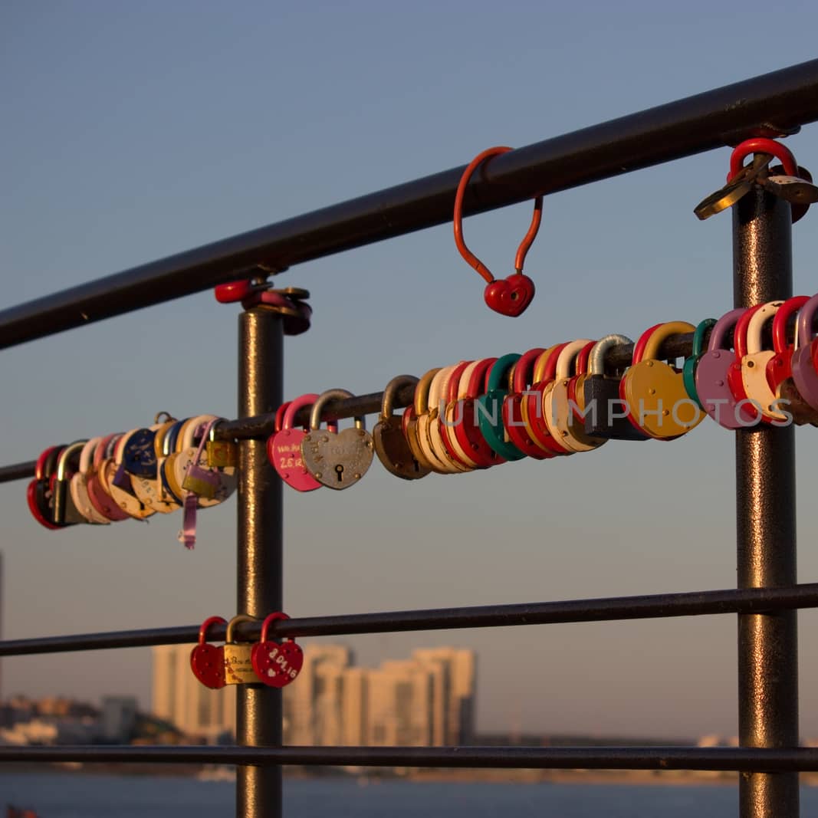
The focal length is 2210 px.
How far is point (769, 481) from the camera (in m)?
1.651
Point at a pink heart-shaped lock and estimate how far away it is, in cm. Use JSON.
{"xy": [807, 358], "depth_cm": 160.5}
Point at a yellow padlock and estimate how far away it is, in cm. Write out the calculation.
Location: (659, 388)
Endpoints: (653, 327), (665, 439)
Apparent size = √((665 - 653)² + (439 - 327)²) = 113 px
True size ≈ 8.8 cm
Depth = focal length · true size / apparent size = 2210 · 8.8 / 113 = 172.1 cm
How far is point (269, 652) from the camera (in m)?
2.073
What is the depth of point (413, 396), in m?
1.979
